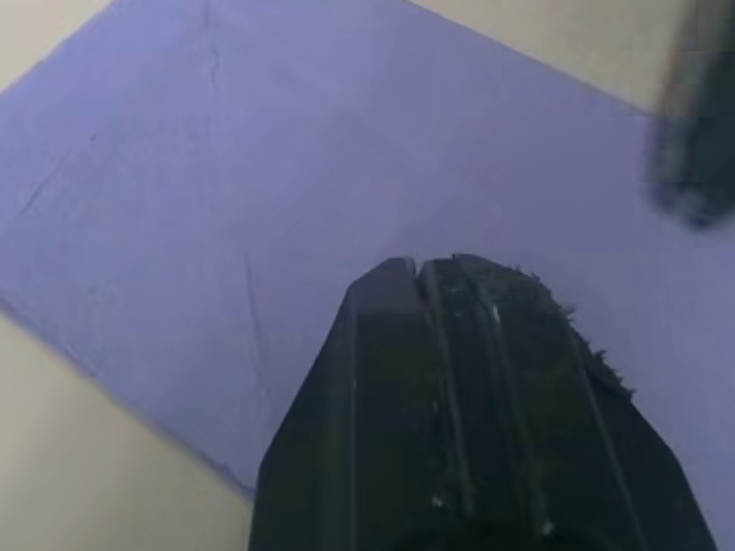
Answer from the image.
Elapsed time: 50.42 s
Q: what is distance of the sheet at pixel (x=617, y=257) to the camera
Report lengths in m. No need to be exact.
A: 0.10 m
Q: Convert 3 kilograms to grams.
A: 3000 grams
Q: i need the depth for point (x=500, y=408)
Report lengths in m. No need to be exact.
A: 0.06 m
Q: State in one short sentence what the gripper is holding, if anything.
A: The gripper does not appear to be holding anything.
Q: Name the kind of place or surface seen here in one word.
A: Tabletop
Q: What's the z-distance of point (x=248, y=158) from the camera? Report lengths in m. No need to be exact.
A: 0.11 m
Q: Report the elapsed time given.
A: 50.42 seconds
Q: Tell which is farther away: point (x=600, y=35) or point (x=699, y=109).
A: point (x=600, y=35)
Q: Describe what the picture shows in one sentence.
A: A dark gripper reaches over a flat, creased purple sheet on a pale surface, with a blurry dark object at the upper right.
